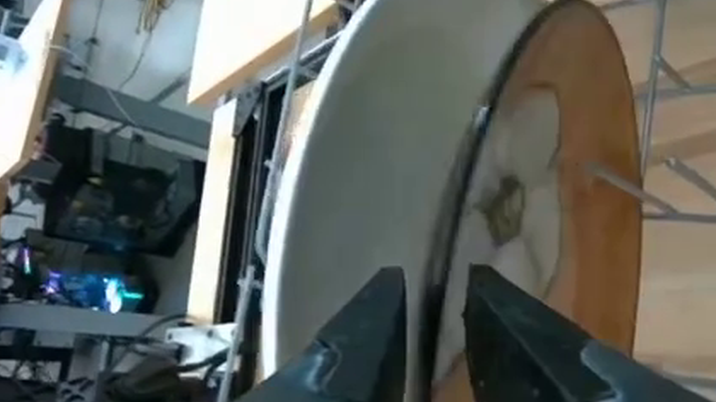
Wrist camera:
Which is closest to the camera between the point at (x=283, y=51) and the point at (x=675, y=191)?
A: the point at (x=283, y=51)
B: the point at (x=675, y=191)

B

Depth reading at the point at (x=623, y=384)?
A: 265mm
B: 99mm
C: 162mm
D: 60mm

D

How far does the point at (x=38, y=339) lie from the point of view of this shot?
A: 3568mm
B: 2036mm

B

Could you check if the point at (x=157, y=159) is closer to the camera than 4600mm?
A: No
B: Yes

B

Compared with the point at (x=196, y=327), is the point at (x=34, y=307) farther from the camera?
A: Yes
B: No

A

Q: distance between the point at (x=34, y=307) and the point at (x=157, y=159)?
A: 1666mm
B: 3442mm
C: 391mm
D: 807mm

D

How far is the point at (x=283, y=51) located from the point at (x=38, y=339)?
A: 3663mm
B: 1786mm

B

